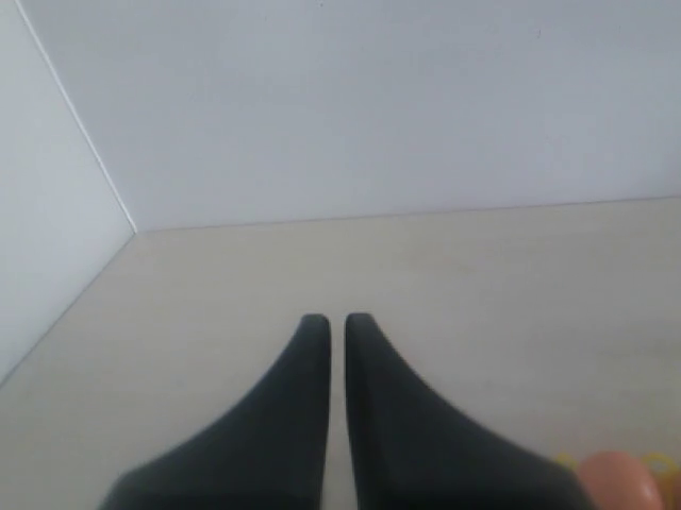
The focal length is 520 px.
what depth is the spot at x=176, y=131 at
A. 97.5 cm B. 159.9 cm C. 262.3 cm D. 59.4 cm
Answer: D
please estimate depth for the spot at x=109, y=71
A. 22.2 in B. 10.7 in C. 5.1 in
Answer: A
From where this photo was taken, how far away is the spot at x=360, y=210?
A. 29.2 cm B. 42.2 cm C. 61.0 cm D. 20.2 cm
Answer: C
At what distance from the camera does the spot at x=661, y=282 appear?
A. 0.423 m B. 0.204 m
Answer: A
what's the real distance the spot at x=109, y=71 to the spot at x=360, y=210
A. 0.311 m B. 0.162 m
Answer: A
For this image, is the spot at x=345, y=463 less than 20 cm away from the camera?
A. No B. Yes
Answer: A
